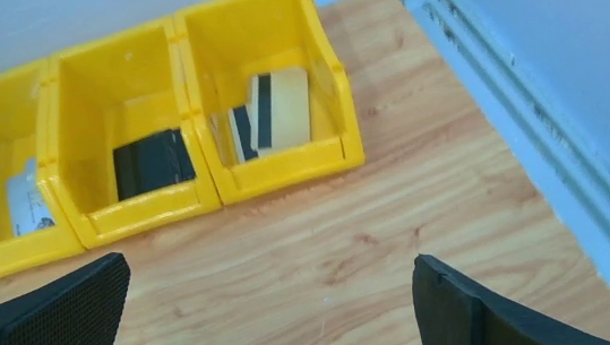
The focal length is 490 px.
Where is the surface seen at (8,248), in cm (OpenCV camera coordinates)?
(-24.3, 6.2, 38.5)

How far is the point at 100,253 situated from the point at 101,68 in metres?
0.18

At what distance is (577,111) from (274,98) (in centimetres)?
27.4

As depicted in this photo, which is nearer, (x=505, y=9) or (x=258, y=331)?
(x=258, y=331)

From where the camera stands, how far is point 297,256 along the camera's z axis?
38.7cm

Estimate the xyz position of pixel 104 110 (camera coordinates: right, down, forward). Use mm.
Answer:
(-204, -63, 493)

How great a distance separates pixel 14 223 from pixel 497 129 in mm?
447

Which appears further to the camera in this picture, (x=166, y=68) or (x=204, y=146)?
(x=166, y=68)

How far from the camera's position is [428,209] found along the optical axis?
0.39m

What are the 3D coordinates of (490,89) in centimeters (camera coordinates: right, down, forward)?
(17.1, -7.6, 46.2)

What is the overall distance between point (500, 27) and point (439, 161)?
0.19 m

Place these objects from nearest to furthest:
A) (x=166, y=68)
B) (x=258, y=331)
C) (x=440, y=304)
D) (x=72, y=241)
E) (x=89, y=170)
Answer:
(x=440, y=304) < (x=258, y=331) < (x=72, y=241) < (x=89, y=170) < (x=166, y=68)

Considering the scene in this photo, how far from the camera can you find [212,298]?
14.94 inches

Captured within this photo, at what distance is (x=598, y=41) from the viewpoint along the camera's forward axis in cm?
39.1

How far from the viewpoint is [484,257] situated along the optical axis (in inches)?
14.27

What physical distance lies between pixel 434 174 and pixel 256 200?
0.493 ft

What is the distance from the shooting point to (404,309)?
35.2 cm

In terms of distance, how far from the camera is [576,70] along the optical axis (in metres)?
0.43

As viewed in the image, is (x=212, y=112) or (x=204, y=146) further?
(x=212, y=112)

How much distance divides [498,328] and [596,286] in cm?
30.3

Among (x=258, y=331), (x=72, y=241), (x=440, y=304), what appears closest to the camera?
(x=440, y=304)

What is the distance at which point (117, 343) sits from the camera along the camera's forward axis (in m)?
0.37

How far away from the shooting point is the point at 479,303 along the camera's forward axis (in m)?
0.10
